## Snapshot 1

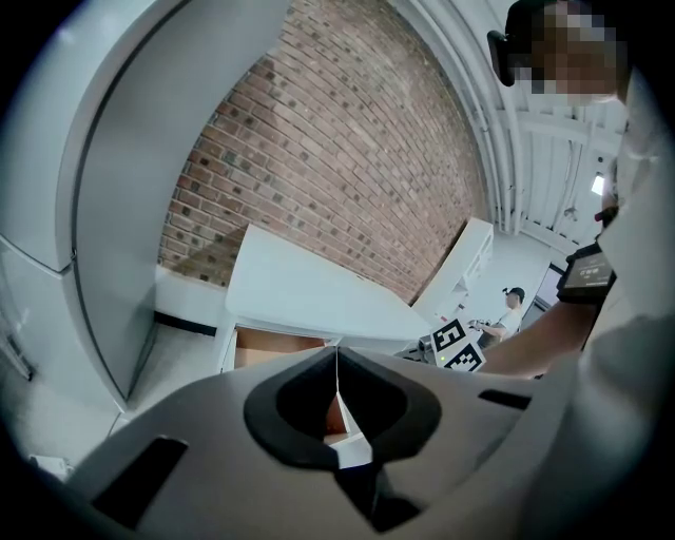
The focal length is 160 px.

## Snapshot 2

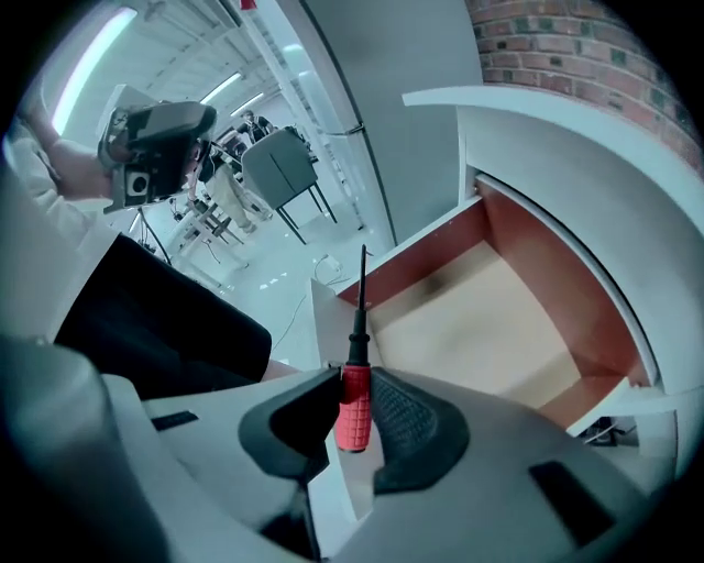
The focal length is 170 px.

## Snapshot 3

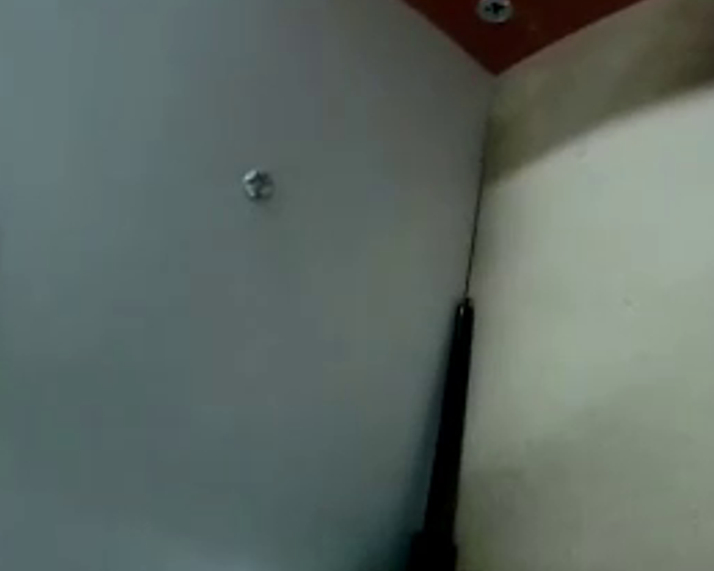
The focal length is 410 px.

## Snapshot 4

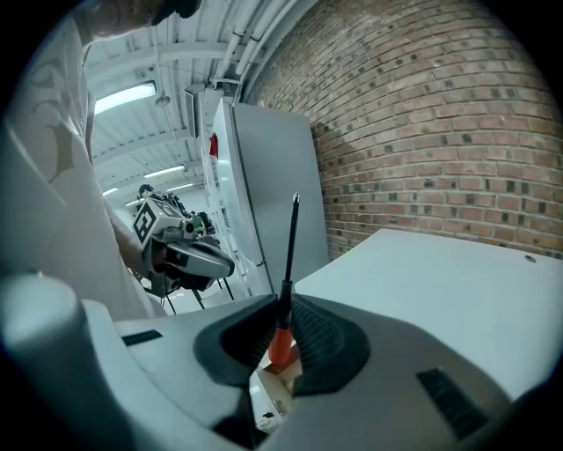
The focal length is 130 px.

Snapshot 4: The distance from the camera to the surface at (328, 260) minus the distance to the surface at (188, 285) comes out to 0.827 m.
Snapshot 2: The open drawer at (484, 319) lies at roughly 0.223 m from the camera.
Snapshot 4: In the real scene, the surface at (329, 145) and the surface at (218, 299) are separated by 1.915 m, point to point.
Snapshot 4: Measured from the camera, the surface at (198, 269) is 0.162 m away.
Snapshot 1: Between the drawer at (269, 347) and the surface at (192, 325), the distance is 0.723 m.
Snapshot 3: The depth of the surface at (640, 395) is 0.079 m.
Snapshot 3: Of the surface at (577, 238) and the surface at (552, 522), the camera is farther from the surface at (577, 238).
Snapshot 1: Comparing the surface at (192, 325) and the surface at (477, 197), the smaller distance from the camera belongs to the surface at (192, 325).
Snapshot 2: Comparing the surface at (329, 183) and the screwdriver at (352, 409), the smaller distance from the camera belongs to the screwdriver at (352, 409).
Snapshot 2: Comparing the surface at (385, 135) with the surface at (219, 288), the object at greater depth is the surface at (219, 288).
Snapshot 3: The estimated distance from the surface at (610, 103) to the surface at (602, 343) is 0.075 m.
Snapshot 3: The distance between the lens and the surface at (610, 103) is 0.112 m.
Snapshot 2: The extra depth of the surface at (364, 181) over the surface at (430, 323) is 0.244 m.
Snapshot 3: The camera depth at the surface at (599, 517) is 0.076 m.
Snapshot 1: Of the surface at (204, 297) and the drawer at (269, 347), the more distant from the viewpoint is the surface at (204, 297).
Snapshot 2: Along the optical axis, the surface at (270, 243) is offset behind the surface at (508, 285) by 1.523 m.
